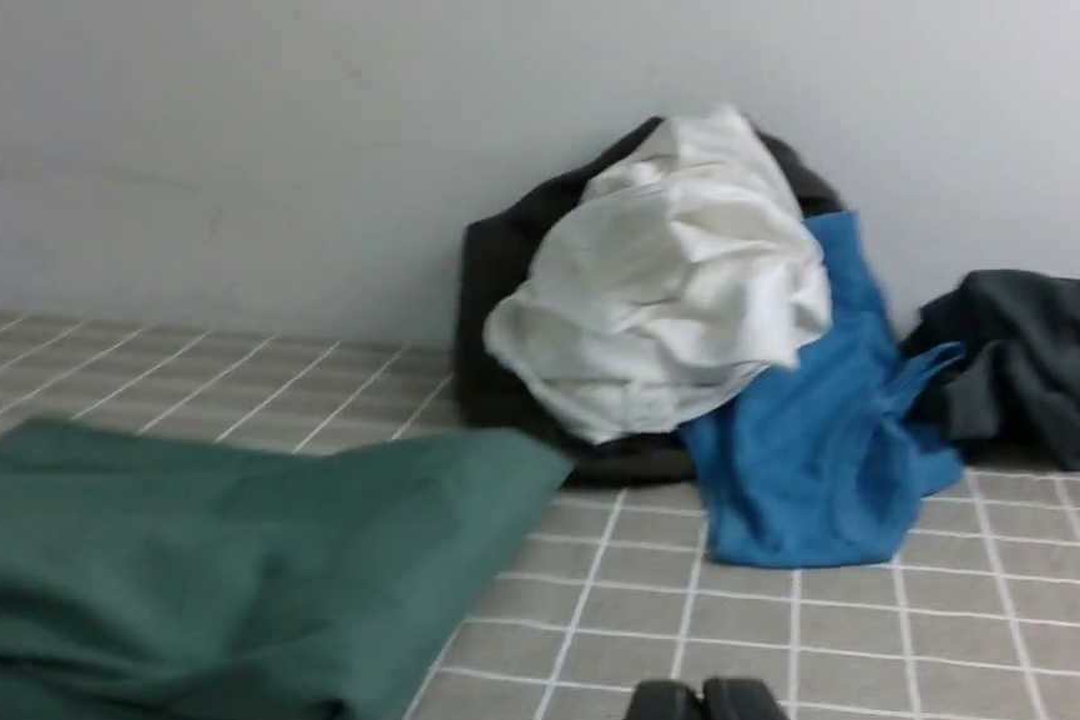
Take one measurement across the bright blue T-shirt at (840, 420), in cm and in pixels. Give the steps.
True size ≈ 12.4 cm
Endpoints: (763, 373), (949, 486)
Apparent size = √((949 - 763)² + (486 - 373)²) = 218 px
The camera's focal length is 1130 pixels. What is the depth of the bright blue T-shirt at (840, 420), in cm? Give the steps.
Depth = focal length × true size / apparent size = 1130 × 12.4 / 218 = 64.3 cm
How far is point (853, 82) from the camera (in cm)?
69.9
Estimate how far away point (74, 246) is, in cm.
83.2
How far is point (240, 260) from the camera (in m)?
0.814
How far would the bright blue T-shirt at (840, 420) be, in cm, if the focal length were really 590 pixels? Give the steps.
Depth = focal length × true size / apparent size = 590 × 12.4 / 218 = 33.6 cm
